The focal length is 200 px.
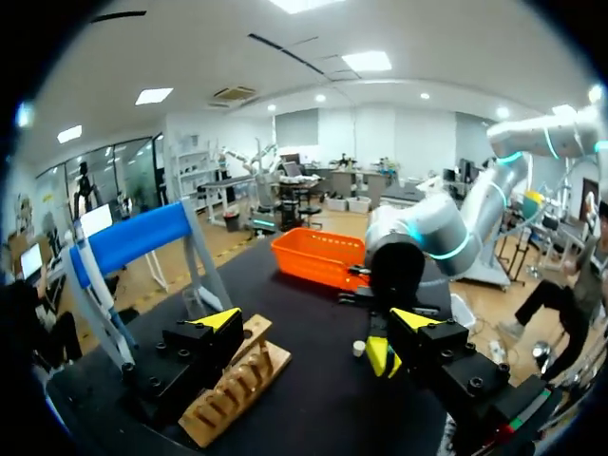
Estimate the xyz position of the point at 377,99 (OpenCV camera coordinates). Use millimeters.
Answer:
(1491, -3256, 3754)

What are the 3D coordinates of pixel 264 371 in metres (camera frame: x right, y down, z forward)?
(-0.083, 0.225, 0.278)

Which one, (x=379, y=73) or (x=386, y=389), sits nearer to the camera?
(x=386, y=389)

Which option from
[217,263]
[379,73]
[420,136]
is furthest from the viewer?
[420,136]

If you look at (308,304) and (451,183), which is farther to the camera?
(451,183)

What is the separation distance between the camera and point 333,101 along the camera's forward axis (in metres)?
4.145

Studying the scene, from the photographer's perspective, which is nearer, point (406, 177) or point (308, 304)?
point (308, 304)

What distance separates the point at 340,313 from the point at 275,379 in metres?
0.209

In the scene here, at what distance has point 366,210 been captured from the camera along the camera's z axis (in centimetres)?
367.6

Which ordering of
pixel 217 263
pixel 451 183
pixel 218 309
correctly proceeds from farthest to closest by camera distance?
pixel 451 183
pixel 217 263
pixel 218 309

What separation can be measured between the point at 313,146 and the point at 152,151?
4.735 metres

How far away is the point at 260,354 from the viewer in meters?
0.310

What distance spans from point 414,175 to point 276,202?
11.231ft

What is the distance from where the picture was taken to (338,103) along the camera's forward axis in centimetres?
428.4

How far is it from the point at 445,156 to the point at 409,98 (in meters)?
1.635

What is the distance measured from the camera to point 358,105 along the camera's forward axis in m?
4.360

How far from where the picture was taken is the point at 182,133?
137.04 inches

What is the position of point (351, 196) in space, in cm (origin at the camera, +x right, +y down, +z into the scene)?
(76.7, -84.3, 398.3)

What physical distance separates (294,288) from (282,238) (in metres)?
0.164

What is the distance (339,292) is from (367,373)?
0.784ft

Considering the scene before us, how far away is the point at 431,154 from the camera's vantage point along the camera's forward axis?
400.1cm

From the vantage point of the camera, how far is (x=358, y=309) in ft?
1.445

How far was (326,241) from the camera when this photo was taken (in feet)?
2.081
